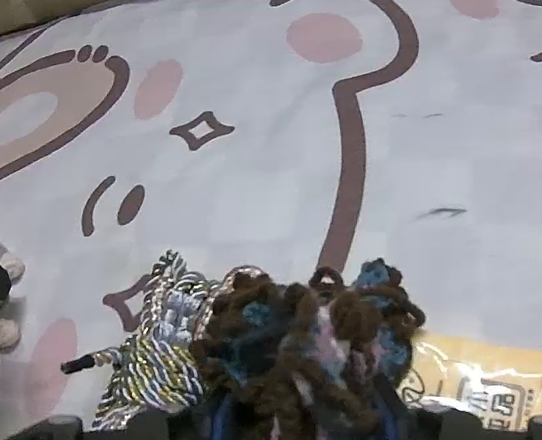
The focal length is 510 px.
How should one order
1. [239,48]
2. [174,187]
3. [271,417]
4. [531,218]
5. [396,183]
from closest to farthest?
[271,417] → [531,218] → [396,183] → [174,187] → [239,48]

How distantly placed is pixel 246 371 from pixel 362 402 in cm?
2.8

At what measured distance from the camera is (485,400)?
150 mm

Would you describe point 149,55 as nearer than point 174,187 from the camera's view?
No

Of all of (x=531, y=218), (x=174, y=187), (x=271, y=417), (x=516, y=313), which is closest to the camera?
(x=271, y=417)

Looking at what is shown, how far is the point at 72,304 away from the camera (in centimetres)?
23.6

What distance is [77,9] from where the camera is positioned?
1.275ft

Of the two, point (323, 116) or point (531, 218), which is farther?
point (323, 116)

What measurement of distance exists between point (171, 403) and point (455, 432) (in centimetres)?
11.2

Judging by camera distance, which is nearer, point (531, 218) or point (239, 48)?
point (531, 218)

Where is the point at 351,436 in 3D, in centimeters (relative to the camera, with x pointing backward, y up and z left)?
(-10.2, -4.7, -1.7)

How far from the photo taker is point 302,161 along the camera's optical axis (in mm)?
249

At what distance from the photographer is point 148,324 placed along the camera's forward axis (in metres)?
0.192

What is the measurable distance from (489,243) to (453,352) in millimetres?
66

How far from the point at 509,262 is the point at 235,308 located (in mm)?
136

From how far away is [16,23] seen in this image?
0.402 meters

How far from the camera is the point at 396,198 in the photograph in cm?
22.8

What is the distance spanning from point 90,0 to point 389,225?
0.320 meters

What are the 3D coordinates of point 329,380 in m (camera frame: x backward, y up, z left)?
(-0.105, -0.034, -0.012)

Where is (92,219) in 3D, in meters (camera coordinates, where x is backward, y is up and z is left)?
(-0.261, 0.002, 0.095)

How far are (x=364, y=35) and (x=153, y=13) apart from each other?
0.157m

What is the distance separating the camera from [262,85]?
0.926ft

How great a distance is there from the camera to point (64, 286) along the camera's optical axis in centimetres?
24.3
